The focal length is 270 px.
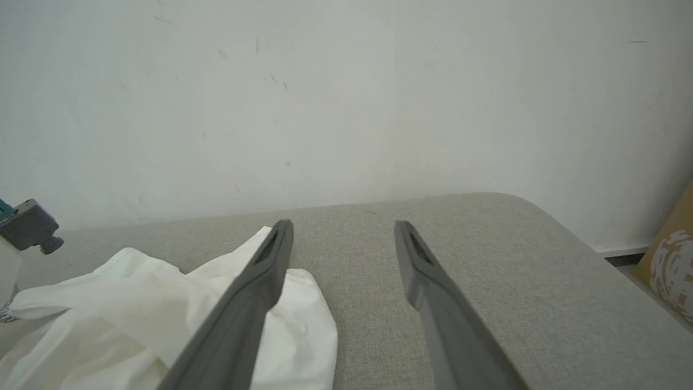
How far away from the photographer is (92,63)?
0.453 m

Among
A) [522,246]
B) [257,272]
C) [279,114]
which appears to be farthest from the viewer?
[279,114]

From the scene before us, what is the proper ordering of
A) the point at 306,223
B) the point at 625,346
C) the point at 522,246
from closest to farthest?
the point at 625,346 → the point at 522,246 → the point at 306,223

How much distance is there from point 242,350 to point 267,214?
426 millimetres

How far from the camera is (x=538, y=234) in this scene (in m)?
0.377

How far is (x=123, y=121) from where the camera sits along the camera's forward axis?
51.0 cm

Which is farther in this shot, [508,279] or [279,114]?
[279,114]

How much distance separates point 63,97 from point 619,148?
1150mm

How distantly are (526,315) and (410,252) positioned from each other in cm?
24.7

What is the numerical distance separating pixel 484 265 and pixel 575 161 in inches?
17.90

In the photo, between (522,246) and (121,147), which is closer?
(522,246)

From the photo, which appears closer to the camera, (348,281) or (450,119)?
(348,281)

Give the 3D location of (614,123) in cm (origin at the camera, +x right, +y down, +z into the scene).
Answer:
(56.1, -15.0, 52.8)

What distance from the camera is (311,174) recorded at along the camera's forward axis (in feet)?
1.895

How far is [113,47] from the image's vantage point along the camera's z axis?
44.1 cm

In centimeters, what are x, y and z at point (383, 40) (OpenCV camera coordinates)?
(6.4, -26.0, 44.4)

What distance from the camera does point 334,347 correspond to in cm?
22.7

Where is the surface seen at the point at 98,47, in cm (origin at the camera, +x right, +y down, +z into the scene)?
(-42.9, -25.8, 44.0)

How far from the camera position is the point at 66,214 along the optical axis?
0.622m

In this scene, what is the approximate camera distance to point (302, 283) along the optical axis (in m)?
0.283

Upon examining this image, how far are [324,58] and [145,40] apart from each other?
1.000 feet

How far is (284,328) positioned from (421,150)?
439 mm

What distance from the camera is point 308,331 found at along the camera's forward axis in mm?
237
